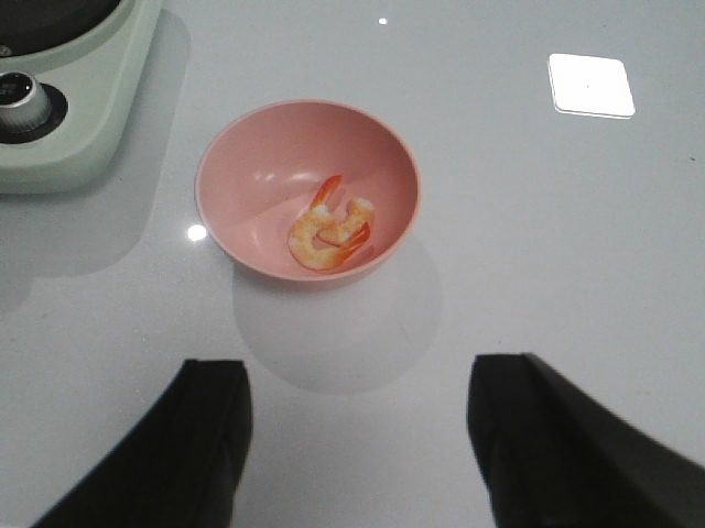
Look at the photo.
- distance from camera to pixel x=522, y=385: 10 cm
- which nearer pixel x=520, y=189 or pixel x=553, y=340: pixel x=553, y=340
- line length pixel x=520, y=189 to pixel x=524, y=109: 8 cm
